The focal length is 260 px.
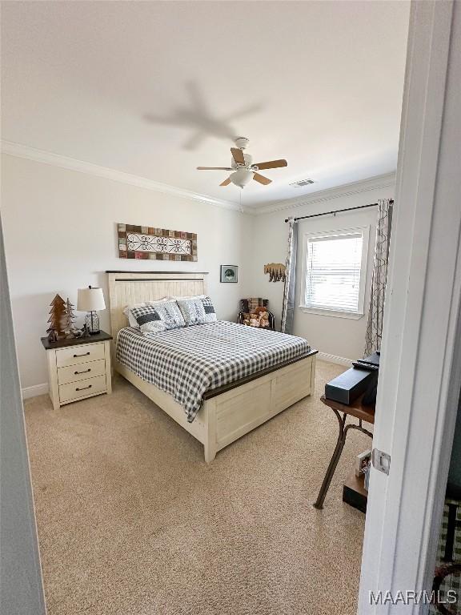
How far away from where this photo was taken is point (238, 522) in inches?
58.4

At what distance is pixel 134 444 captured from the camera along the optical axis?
84.0 inches

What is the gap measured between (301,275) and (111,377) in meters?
3.28

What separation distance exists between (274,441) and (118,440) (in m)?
1.34

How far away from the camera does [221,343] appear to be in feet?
8.93

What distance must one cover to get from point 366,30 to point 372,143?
4.34 ft

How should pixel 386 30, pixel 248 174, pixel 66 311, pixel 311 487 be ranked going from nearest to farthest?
pixel 386 30, pixel 311 487, pixel 248 174, pixel 66 311

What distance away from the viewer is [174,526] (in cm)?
146

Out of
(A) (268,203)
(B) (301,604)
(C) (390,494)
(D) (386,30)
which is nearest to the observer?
(C) (390,494)

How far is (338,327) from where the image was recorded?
3.99 metres

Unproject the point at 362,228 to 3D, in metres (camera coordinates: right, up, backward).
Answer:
(1.87, 1.11, -3.62)

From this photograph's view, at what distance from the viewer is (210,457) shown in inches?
76.7

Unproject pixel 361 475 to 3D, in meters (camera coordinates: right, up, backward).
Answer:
(0.85, -1.08, -1.66)

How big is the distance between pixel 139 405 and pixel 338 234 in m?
3.55

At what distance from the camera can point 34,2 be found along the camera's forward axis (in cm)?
122

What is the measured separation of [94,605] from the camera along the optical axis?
1114 mm

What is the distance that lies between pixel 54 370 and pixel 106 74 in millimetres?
2540

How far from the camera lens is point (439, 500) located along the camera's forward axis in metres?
0.59

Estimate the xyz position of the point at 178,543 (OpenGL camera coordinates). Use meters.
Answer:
(-0.28, -1.26, -1.37)

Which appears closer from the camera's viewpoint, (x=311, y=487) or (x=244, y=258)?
(x=311, y=487)

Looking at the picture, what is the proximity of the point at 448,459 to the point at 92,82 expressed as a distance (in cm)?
258

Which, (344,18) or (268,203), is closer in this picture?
(344,18)

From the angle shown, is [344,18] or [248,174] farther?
[248,174]
